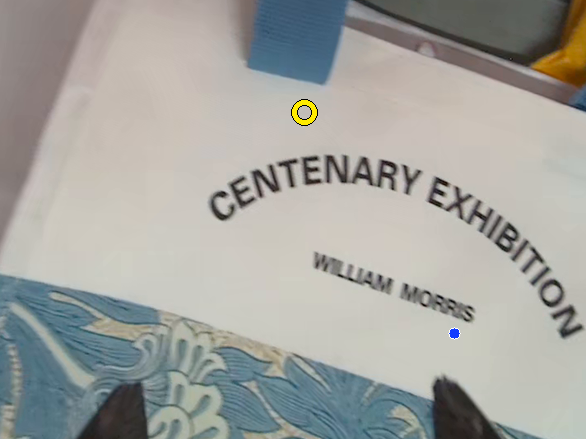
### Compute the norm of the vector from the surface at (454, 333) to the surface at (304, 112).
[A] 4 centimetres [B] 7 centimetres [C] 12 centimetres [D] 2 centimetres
[C]

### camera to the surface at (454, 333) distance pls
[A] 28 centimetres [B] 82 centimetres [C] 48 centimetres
[A]

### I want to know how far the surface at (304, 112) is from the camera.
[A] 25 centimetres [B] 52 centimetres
[A]

